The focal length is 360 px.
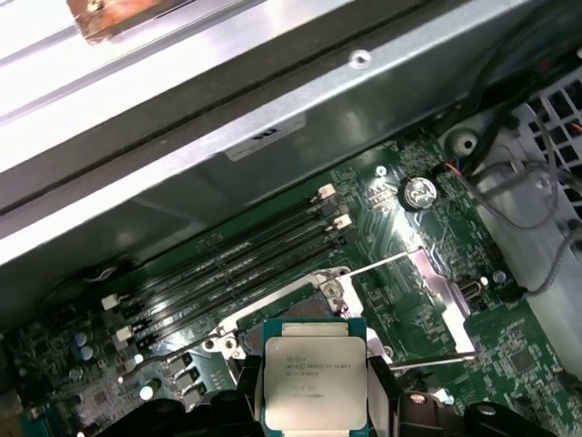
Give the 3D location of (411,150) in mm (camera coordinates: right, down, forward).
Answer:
(79, -48, 235)

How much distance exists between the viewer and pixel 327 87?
0.083 m

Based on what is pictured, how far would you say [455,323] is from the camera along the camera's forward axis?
178 millimetres

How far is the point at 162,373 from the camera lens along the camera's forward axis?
221mm

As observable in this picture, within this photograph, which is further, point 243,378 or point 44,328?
point 44,328

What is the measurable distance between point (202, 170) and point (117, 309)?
13.2 centimetres

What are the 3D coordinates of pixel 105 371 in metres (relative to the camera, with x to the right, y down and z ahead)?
(-0.114, 0.092, 0.221)

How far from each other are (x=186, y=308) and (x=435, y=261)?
15.9 cm

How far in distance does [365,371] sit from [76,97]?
0.267m

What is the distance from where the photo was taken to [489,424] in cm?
9.8

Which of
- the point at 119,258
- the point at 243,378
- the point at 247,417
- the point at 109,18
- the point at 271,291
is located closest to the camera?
the point at 247,417

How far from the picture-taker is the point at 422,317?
0.226 metres

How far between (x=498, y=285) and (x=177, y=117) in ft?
0.740

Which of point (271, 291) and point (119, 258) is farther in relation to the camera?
point (271, 291)

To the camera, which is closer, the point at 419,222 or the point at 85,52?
the point at 419,222

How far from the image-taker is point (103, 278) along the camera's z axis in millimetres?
210

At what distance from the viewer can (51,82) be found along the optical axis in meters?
0.261

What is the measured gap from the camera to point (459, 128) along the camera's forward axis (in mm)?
254

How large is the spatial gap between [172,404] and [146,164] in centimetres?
7.1

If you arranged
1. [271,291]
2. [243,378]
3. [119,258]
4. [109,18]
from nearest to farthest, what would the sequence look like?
[243,378] < [119,258] < [271,291] < [109,18]

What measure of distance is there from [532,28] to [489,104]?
0.404 feet

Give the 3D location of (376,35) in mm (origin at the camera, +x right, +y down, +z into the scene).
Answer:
(20, -44, 84)

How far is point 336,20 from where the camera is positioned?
8.2 cm
